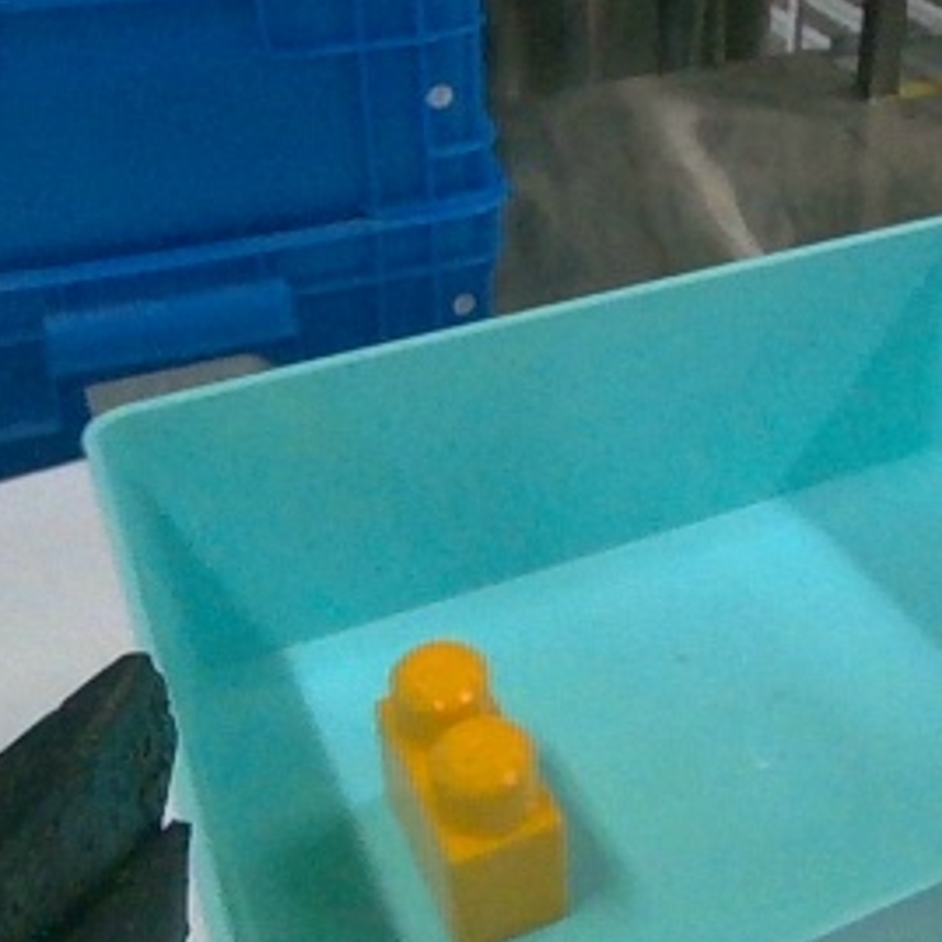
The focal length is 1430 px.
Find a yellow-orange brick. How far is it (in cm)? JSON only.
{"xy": [474, 789], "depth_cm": 34.6}
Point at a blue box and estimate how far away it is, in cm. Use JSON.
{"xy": [891, 639], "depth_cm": 47.9}
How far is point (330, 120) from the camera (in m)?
0.623
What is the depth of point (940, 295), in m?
0.536
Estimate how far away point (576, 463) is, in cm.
49.5
